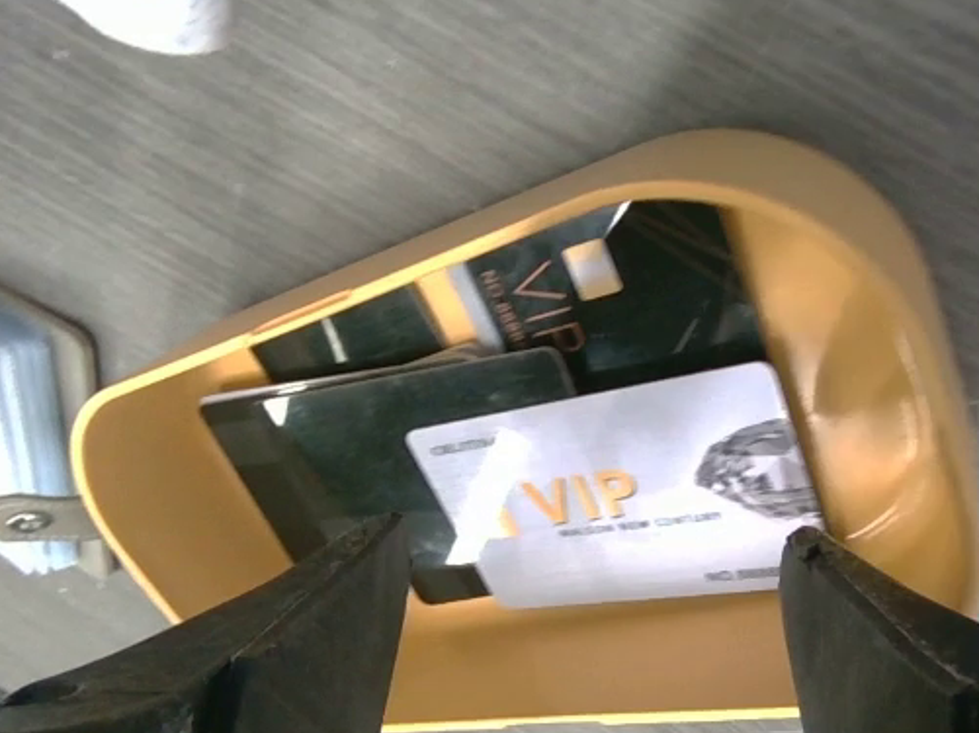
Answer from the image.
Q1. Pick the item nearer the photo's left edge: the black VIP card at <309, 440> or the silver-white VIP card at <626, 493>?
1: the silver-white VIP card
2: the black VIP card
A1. 2: the black VIP card

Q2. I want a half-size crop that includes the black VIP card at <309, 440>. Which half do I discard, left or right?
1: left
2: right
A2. 2: right

